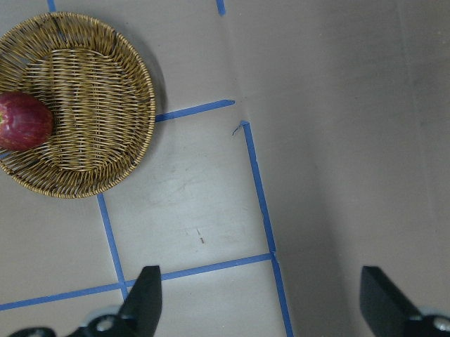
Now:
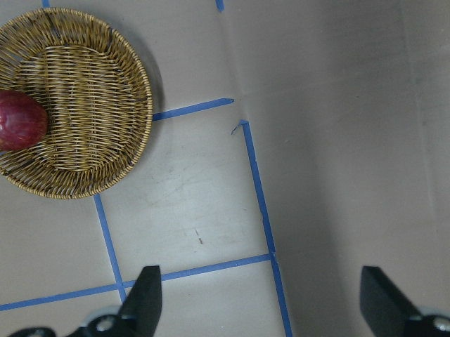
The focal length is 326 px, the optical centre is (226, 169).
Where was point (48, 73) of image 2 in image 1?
[54, 75]
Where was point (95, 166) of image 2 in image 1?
[99, 166]
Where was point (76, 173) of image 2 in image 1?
[81, 172]
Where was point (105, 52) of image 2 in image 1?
[110, 55]
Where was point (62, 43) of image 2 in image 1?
[67, 47]
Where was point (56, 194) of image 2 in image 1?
[60, 193]
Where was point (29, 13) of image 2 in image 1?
[36, 17]
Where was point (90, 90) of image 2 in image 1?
[94, 92]
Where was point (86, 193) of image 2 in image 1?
[89, 192]
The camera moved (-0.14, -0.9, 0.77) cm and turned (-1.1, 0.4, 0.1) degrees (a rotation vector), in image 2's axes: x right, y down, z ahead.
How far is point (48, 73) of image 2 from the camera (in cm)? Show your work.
Same point in image 1: (54, 75)
Lens distortion: small
With the camera's turn undone = (54, 75) rotated by (1.1, -0.4, -0.1) degrees = (50, 68)
Parallax in y = 68 - 73 = -5 px, too small to triangulate
Depth by eye ~ 45.8 cm
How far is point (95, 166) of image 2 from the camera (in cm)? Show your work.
Same point in image 1: (99, 166)
Lens distortion: small
With the camera's turn undone = (99, 166) rotated by (1.1, -0.4, -0.1) degrees = (96, 160)
Parallax in y = 160 - 166 = -6 px, too small to triangulate
Depth by eye ~ 47.0 cm
